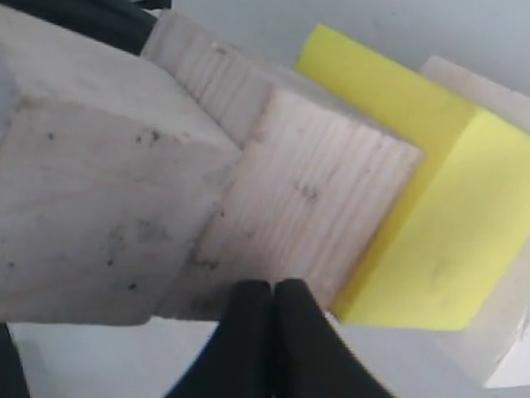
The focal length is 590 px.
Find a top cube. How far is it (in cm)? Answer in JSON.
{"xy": [52, 196], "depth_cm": 8.7}
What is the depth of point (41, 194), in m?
0.086
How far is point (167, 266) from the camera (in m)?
0.106
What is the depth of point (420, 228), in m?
0.136
